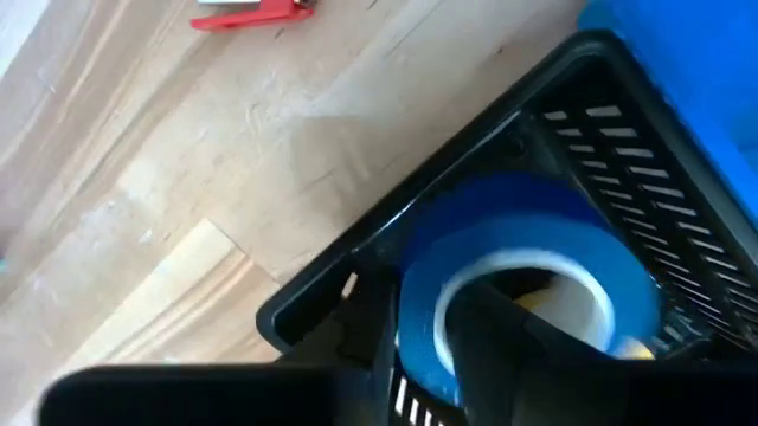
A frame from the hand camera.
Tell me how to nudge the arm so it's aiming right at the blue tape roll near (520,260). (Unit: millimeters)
right: 18, up: 17

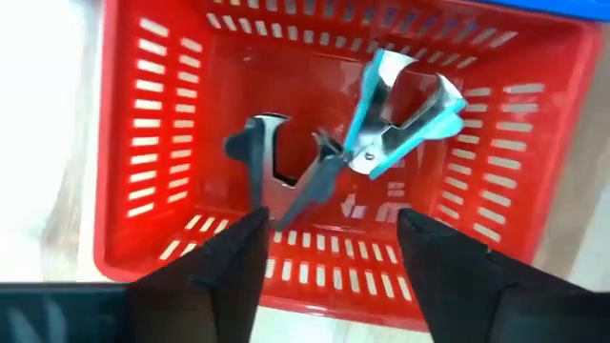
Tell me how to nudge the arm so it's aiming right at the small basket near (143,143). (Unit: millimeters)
left: 80, up: 23

